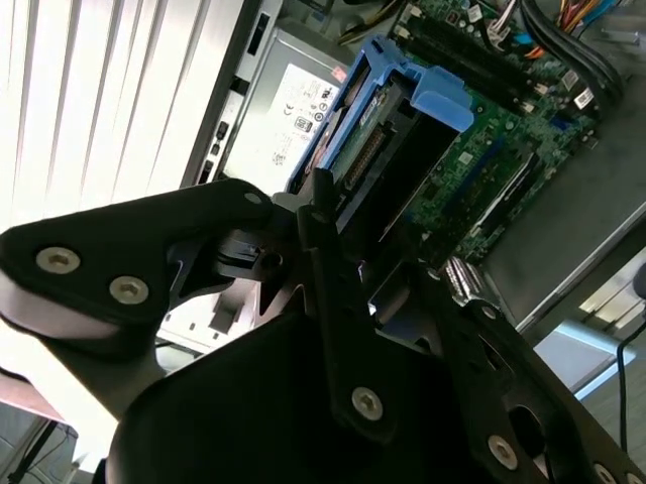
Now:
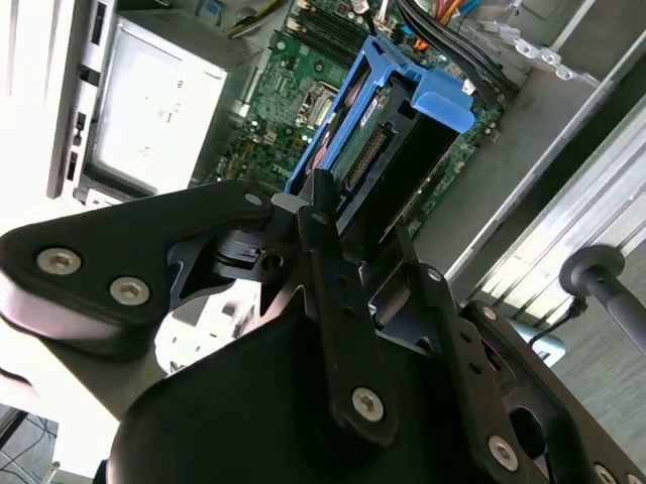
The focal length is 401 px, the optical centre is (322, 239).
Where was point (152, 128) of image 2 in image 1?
[290, 137]
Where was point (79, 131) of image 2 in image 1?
[218, 140]
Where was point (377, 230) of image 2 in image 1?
moved
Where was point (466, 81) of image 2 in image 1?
[586, 89]
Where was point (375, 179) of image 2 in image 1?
moved
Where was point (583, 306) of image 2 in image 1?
out of view
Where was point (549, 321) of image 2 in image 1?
[618, 325]
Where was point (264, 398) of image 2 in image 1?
on the gripper
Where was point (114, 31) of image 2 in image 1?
[269, 42]
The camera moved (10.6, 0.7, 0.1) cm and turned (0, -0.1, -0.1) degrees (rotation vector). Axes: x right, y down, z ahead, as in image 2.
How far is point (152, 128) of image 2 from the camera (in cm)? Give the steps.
In image 1: (290, 137)
Lens distortion: small
Without the rotation = (290, 137) rotated by (0, 0.1, 0.1) degrees = (291, 137)
Shift in x = 291 − 152 = 139 px
Pixels from centre = 291 − 322 = -31 px
Depth = (focal length × move right − pixels from centre × move ahead) ÷ shift = (401 × 10.6 − (-31) × 0.1) ÷ 139 = (4250.6 − (-3.1)) ÷ 139 = 4253.7 ÷ 139 = 30.6 cm
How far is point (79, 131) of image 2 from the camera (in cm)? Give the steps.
In image 1: (218, 140)
Lens distortion: small
Without the rotation = (218, 140) rotated by (0, 0.1, 0.1) degrees = (219, 140)
Shift in x = 219 − 79 = 140 px
Pixels from centre = 219 − 322 = -103 px
Depth = (focal length × move right − pixels from centre × move ahead) ÷ shift = (401 × 10.6 − (-103) × 0.1) ÷ 140 = (4250.6 − (-10.3)) ÷ 140 = 4260.9 ÷ 140 = 30.4 cm
